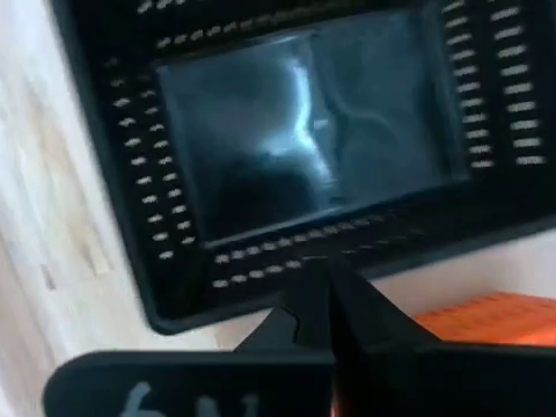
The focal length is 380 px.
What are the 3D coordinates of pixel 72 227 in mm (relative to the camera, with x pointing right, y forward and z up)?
(-121, 223, -11)

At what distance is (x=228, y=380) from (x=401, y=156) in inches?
7.99

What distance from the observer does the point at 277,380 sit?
0.115 ft

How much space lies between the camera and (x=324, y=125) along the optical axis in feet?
0.713

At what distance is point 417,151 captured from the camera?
0.217 metres

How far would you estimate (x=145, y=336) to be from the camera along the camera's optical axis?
0.760 ft

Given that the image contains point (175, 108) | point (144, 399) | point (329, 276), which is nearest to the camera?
point (144, 399)

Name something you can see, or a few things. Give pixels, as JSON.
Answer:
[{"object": "orange basket", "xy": [509, 319]}]

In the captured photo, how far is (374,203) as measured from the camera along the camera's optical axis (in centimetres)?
21.6

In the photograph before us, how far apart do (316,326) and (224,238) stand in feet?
0.508

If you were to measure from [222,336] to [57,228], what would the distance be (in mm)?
118

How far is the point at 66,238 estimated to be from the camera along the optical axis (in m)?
0.223

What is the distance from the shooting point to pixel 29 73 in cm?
21.4

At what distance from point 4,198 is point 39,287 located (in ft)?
0.184

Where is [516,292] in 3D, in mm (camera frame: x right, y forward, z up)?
(154, 239, -54)

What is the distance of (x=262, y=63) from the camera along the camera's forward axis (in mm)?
214

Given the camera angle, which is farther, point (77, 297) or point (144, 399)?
point (77, 297)

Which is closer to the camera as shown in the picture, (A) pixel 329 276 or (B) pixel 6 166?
(A) pixel 329 276
